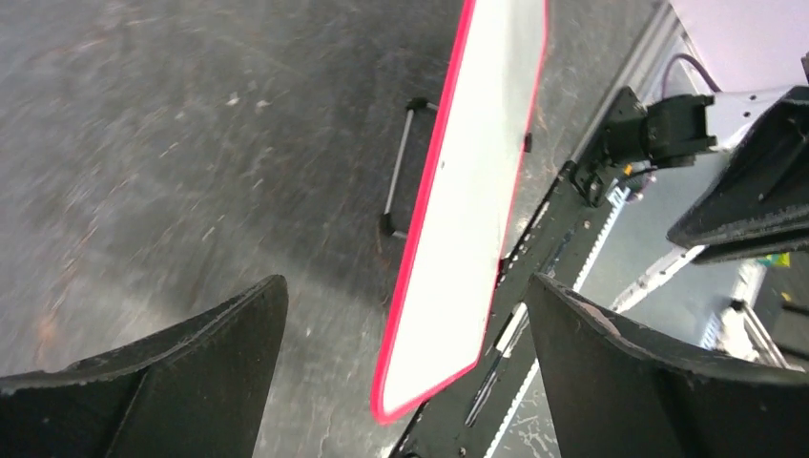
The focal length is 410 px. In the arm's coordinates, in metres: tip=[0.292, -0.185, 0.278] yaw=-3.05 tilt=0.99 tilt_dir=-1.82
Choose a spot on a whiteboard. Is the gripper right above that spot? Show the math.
Whiteboard: pixel (456, 233)
Spot straight below the gripper: (276, 256)
Gap right in the image ≈ 0.087 m
Gap up in the image ≈ 0.020 m
Image right, in the arm's axes = (cos(yaw), sin(yaw)) = (cos(-3.05), sin(-3.05)) = (-0.996, -0.091)
Image up, in the arm's axes = (-sin(yaw), cos(yaw)) = (0.091, -0.996)
Move = gap right × image right + gap up × image up = 0.087 × (-0.996, -0.091) + 0.020 × (0.091, -0.996) = (-0.085, -0.028) m
Goal = tip + move = (0.292, -0.185) + (-0.085, -0.028) = (0.207, -0.213) m
Distance to move = √((-0.085)² + (-0.028)²) = 0.089 m
Lined up (within 0.02 m)? 0.089 ≥ 0.02, so no
